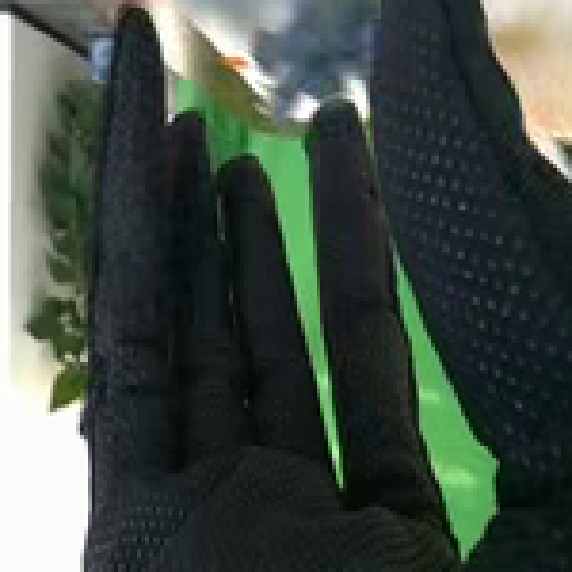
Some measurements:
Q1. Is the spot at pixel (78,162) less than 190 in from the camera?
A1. Yes

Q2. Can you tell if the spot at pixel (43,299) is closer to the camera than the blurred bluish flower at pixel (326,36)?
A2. No

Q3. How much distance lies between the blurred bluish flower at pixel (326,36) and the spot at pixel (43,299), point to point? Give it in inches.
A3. Around 109.3 in

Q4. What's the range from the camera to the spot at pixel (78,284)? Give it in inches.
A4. Around 99.0 in

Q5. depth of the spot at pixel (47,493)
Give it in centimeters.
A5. Around 260.6 cm

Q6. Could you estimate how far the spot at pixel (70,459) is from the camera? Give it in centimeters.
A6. Around 273.8 cm

